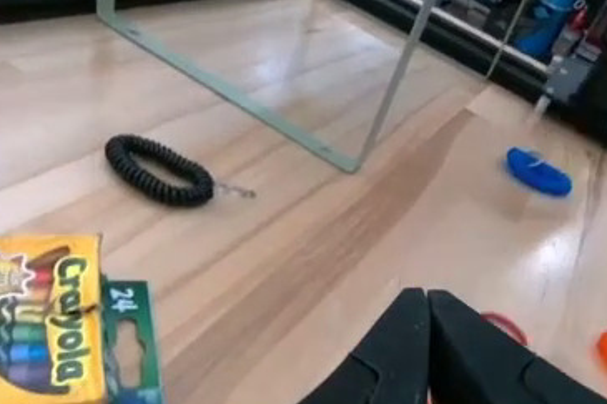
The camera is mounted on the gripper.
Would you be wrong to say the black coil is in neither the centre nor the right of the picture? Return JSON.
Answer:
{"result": "no"}
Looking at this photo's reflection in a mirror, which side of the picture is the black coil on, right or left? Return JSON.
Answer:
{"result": "right"}
